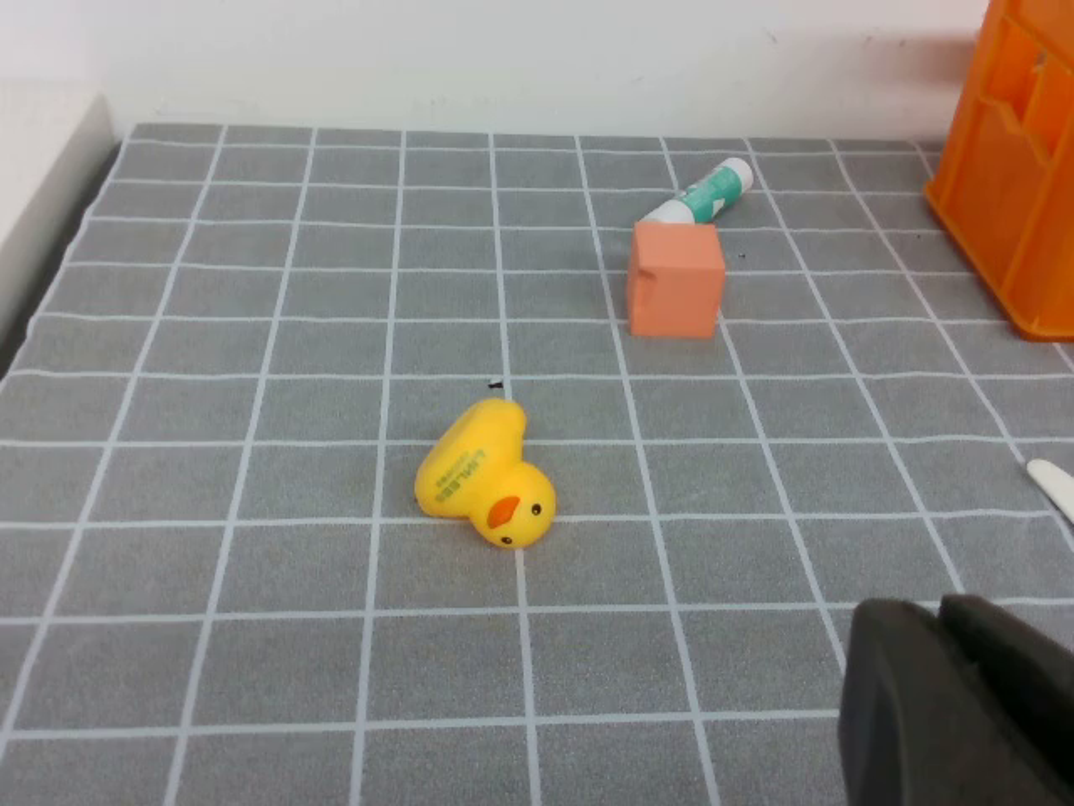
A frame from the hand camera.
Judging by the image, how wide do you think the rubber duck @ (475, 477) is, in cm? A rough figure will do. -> 4
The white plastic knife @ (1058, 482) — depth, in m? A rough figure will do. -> 0.39
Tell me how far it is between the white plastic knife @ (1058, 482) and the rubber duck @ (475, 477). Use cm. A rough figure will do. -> 22
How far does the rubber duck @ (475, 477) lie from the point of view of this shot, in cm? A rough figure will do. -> 33
